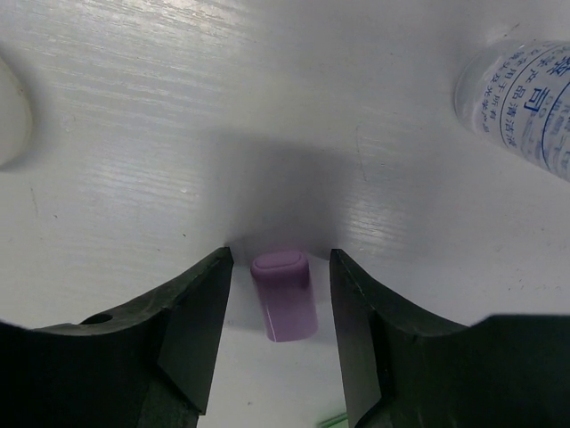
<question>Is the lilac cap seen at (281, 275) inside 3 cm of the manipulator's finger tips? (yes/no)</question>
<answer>Yes</answer>
